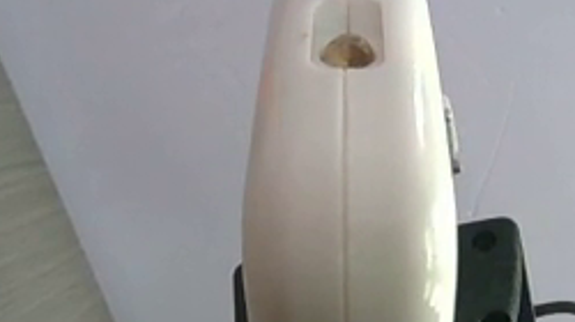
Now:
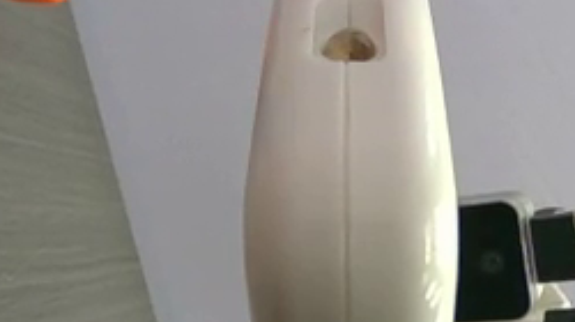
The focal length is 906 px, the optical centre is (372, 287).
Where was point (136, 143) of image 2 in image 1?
[25, 39]
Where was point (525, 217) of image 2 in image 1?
hidden
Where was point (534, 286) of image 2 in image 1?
hidden
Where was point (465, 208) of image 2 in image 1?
hidden
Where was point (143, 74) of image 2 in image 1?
out of view
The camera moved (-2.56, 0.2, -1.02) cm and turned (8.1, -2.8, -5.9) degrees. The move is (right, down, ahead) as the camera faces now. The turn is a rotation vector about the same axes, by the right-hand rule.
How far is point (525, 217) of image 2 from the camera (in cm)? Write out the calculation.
Same point in image 1: hidden, so can't triangulate
Depth by eye ≈ 30.4 cm
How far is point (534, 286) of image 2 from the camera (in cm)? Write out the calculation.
Same point in image 1: hidden, so can't triangulate
Depth by eye ≈ 30.6 cm
